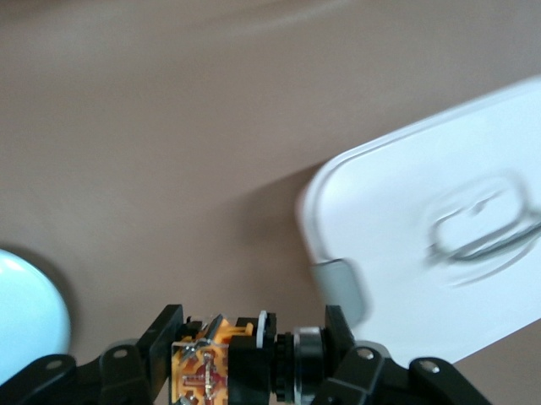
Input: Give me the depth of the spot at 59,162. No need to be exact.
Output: 39 centimetres
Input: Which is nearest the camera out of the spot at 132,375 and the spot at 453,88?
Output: the spot at 132,375
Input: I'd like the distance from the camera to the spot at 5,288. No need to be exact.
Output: 38 centimetres
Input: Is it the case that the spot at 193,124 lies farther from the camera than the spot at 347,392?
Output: yes
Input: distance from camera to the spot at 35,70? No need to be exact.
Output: 38 centimetres
